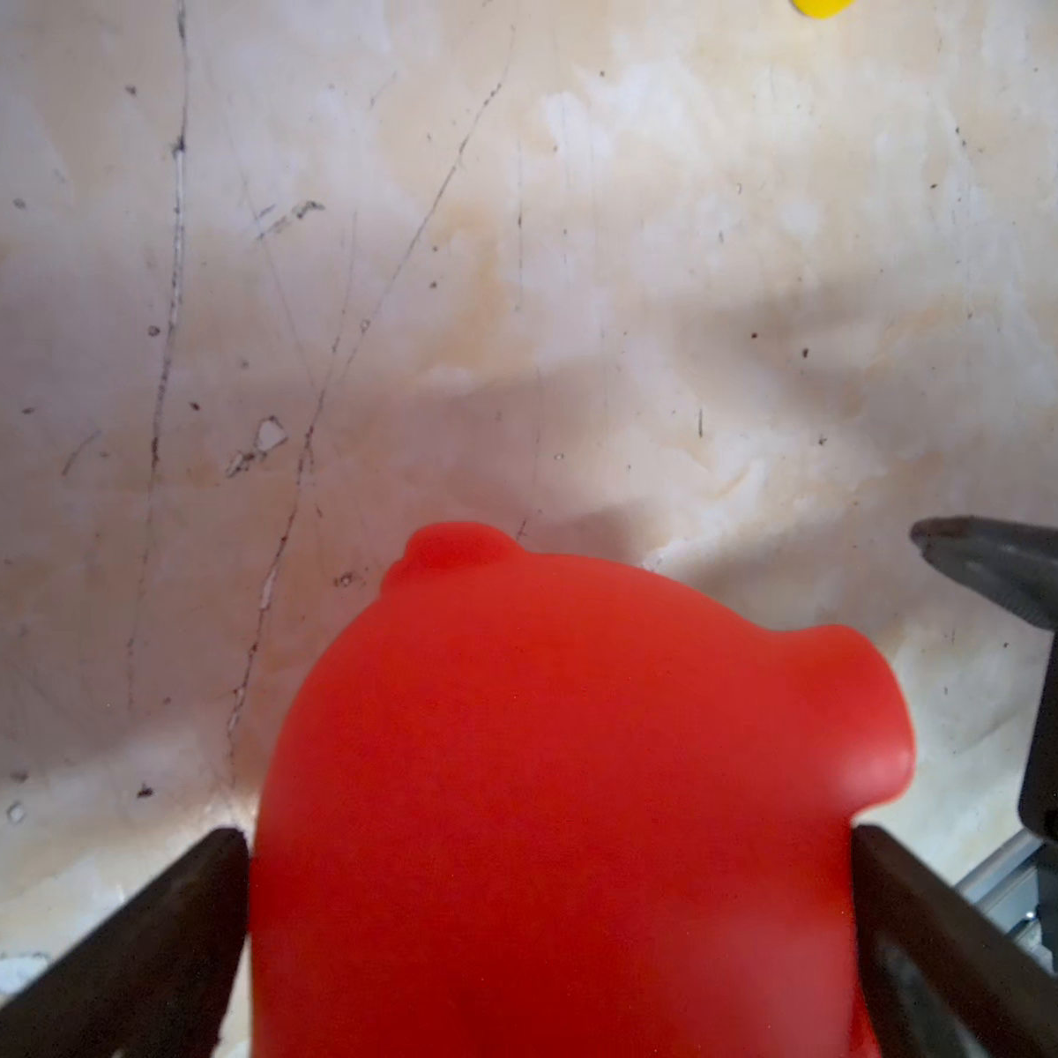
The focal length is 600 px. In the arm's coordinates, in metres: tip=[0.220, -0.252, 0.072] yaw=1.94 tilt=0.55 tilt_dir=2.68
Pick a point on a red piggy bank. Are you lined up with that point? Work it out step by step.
Red piggy bank: at (575, 773)
Where the gripper would land: (540, 859)
Offset right in the picture ~ -0.002 m
Offset up in the picture ~ 0.022 m
Picture right, in the arm's axes = (cos(yaw), sin(yaw)) = (cos(1.94), sin(1.94)) = (-0.361, 0.933)
Picture up, in the arm's axes = (-sin(yaw), cos(yaw)) = (-0.933, -0.361)
Move = offset right * picture right + offset up * picture up = -0.002 * (-0.361, 0.933) + 0.022 * (-0.933, -0.361) = (-0.020, -0.010) m
Target = tip + move = (0.220, -0.252) + (-0.020, -0.010) = (0.200, -0.262) m
Length of the move = sqrt((-0.020)**2 + (-0.010)**2) = 0.022 m
Lined up (within 0.02 m)? 0.022 >= 0.02, so no
